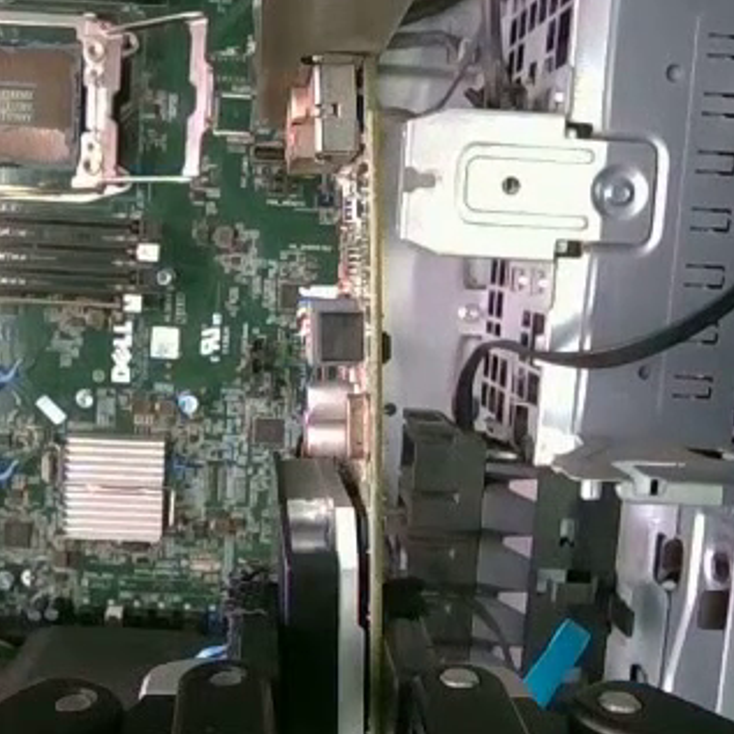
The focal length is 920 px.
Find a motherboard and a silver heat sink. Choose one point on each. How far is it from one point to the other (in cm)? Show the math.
Motherboard: pixel (119, 309), depth: about 35.1 cm
Silver heat sink: pixel (119, 482), depth: about 38.4 cm
Difference in the image plane: about 7.2 cm
Depth difference = 38.4 - 35.1 = 3.3 cm
Total distance = sqrt(difference in the image plane^2 + depth difference^2) = sqrt(7.2^2 + 3.3^2) = 7.9 cm
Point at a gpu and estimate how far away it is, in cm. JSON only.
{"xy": [325, 517], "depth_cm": 13.9}
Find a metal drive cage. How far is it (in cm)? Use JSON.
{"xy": [580, 218], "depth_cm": 30.4}
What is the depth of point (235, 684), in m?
0.108
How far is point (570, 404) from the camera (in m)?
0.312
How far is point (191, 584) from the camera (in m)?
0.396
